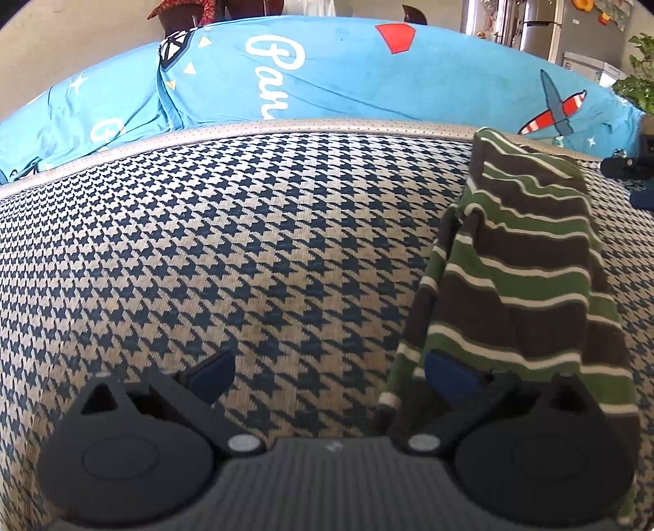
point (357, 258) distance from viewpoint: 22 cm
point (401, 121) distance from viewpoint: 37 cm
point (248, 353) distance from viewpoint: 17 cm
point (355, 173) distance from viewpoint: 29 cm
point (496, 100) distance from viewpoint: 36 cm
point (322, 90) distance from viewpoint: 36 cm
